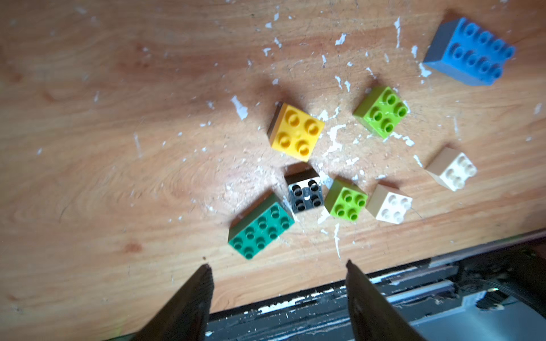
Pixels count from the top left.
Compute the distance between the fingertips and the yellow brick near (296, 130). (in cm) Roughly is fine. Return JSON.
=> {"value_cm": 9}
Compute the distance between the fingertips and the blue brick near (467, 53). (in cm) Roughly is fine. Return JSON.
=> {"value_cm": 23}
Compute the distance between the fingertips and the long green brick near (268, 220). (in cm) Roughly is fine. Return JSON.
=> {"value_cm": 10}
